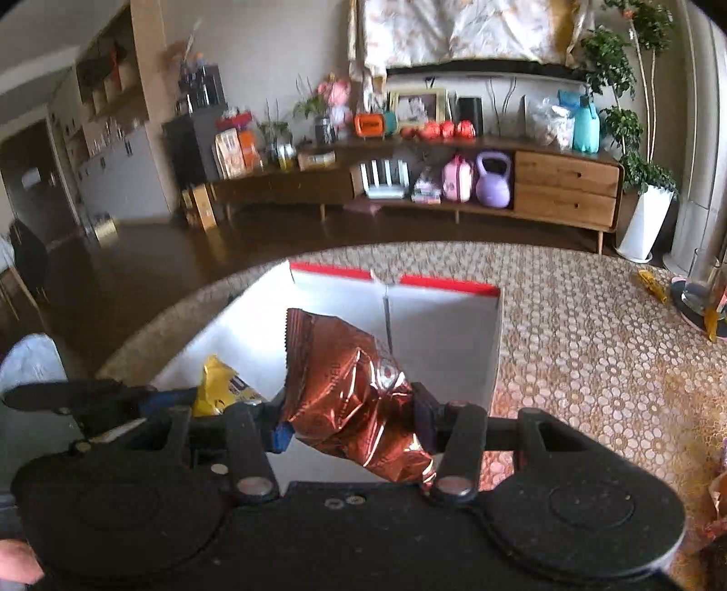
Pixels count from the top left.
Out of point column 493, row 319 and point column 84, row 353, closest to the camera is point column 493, row 319.
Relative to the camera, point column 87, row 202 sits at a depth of 3.4 m.
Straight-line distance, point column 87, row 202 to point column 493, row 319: 5.1 m.
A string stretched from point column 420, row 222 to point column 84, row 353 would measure 1.9 m.
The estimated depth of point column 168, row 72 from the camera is 1.9 m.
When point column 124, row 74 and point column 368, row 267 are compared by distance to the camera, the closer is point column 368, row 267.
